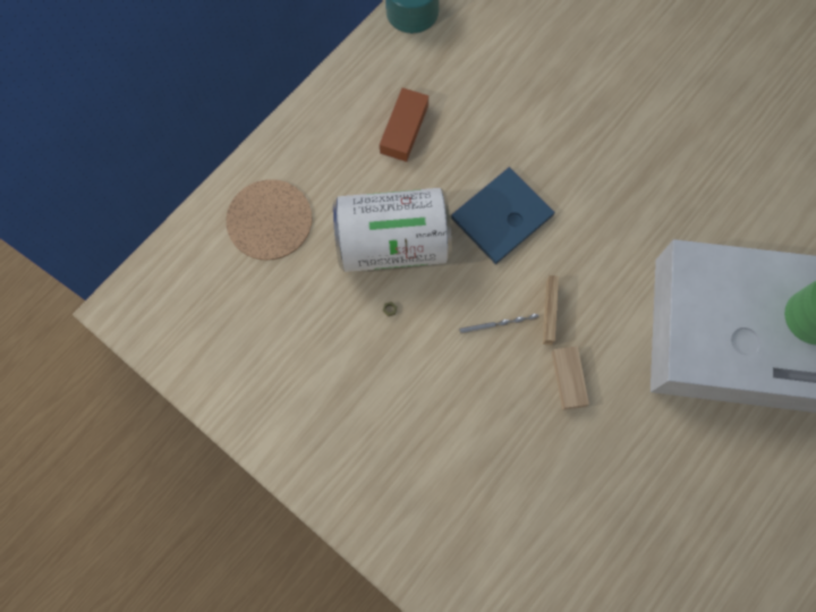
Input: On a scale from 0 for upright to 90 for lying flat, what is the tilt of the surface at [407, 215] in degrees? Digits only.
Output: 87
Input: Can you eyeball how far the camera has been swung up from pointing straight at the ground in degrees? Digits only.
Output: 17
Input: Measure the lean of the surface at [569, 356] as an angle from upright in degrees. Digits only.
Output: 90
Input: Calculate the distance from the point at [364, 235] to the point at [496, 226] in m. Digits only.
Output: 0.148
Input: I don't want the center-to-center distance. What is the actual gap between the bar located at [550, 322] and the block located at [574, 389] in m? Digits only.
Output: 0.007
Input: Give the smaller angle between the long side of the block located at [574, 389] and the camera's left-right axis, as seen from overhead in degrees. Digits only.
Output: 82
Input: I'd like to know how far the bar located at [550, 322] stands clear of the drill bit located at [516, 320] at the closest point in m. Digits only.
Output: 0.005
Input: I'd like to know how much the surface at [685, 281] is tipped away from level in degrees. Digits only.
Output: 0
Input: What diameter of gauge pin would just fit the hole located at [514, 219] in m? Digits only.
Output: 0.016
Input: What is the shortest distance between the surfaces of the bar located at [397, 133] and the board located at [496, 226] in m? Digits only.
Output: 0.078
